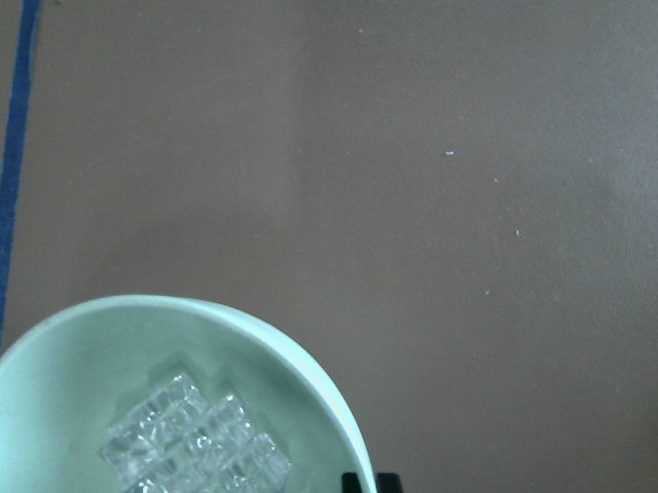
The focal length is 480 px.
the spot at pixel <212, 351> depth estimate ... 18.7 cm.
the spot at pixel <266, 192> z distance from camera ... 19.5 cm.
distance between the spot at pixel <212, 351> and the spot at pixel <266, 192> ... 6.7 cm.
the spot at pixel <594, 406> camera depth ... 18.1 cm.
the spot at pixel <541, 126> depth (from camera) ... 18.0 cm.
